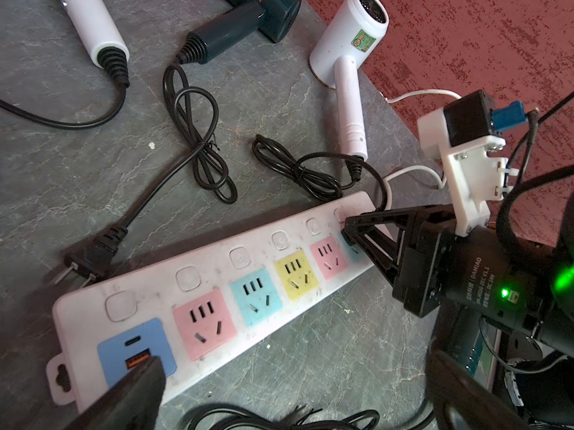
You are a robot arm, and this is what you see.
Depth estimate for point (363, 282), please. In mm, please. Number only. 306
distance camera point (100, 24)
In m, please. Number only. 0.248
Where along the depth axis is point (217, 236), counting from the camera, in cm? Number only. 24.9
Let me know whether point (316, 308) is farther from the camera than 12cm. Yep
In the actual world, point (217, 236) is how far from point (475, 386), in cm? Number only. 21.2
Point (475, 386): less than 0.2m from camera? Yep
